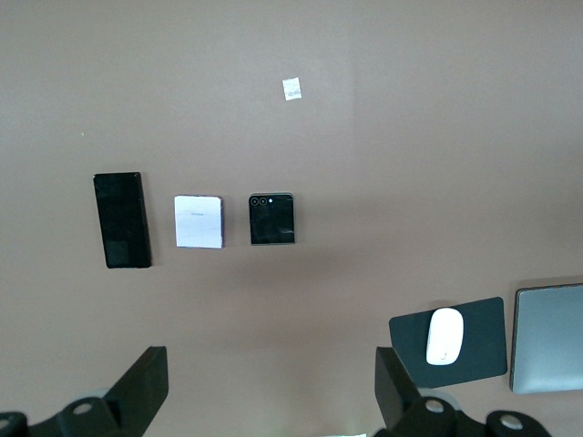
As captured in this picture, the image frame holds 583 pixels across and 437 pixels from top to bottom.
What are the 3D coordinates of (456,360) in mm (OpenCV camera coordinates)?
(301, 255, 649)

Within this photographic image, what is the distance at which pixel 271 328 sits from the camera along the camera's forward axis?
627mm

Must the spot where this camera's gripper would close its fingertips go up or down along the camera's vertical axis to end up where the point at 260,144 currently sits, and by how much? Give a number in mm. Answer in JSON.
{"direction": "up", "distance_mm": 184}

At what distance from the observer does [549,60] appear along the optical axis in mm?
528

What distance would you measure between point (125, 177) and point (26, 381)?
434 mm

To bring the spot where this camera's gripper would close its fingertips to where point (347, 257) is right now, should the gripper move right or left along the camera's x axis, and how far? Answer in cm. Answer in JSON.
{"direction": "right", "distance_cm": 10.0}

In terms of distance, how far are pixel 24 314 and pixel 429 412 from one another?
0.73m

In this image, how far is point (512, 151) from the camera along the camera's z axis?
561mm

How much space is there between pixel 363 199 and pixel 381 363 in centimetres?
45.2

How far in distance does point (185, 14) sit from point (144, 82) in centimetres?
11.5

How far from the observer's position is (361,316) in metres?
0.62

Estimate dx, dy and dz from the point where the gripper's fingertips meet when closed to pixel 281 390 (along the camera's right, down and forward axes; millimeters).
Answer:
(-13, 252, 494)

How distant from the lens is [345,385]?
0.66 metres

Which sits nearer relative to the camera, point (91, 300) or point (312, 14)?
point (312, 14)

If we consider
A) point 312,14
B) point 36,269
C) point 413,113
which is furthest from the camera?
point 36,269

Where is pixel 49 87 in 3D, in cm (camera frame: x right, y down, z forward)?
(-36.6, -20.2, 52.4)

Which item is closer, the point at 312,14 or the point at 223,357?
the point at 312,14

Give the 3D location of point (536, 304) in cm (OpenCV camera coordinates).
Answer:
(42.7, 14.5, 61.8)

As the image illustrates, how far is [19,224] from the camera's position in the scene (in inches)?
22.54

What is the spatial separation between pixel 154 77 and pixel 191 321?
0.40m

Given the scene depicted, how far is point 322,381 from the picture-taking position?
2.149 feet

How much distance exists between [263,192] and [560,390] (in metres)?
0.67

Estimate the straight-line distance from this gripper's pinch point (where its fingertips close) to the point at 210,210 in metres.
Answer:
0.42

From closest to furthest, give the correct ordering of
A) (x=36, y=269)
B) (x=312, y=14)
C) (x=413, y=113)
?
(x=312, y=14), (x=413, y=113), (x=36, y=269)

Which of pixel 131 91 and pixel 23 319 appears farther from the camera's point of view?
pixel 23 319

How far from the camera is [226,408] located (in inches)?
26.19

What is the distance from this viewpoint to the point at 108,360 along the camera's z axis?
25.04 inches
